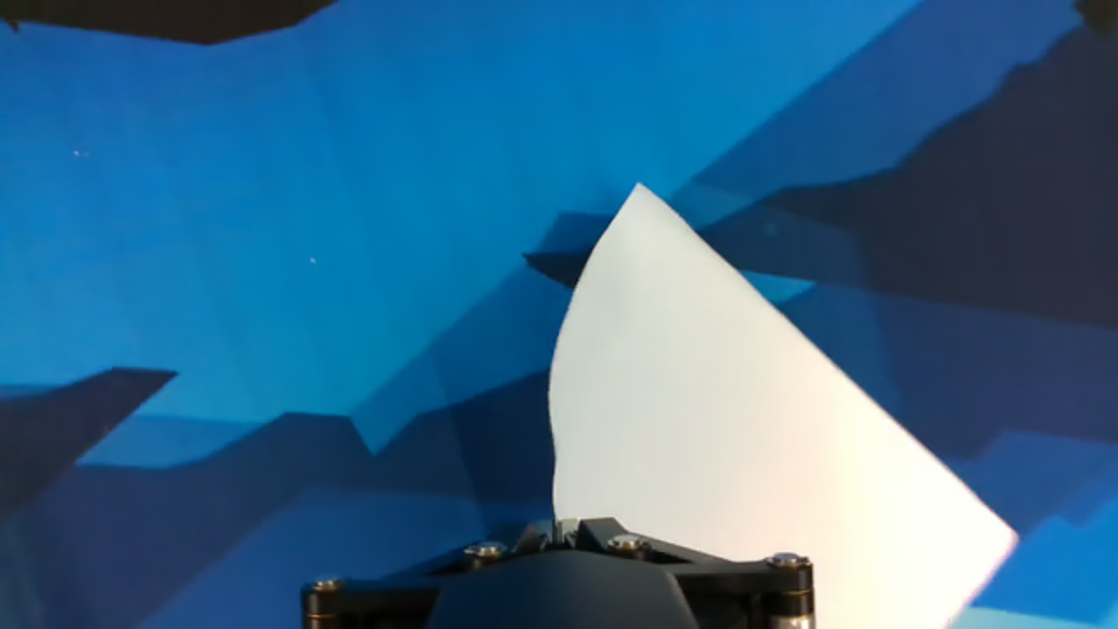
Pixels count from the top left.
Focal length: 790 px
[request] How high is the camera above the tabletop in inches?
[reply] 16.1in.
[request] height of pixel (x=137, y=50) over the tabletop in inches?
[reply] 0.0in.
